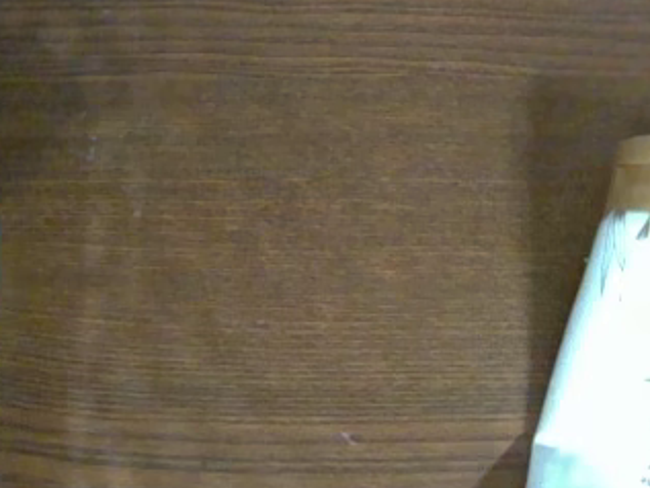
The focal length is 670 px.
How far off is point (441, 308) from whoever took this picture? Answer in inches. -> 10.5 in.
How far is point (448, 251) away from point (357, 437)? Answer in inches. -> 3.3 in.
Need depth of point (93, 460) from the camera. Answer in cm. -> 26.7 cm.
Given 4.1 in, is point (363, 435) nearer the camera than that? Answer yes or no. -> No.
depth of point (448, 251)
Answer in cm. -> 27.1 cm.
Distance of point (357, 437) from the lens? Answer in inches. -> 10.3 in.
